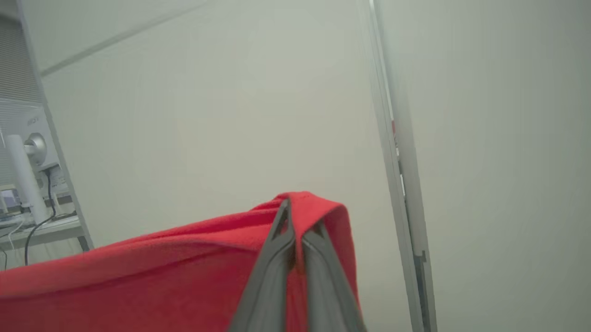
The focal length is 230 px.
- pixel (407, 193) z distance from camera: 0.545 m.
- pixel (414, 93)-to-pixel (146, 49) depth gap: 0.087 m.
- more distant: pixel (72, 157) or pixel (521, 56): Pixel (72, 157).
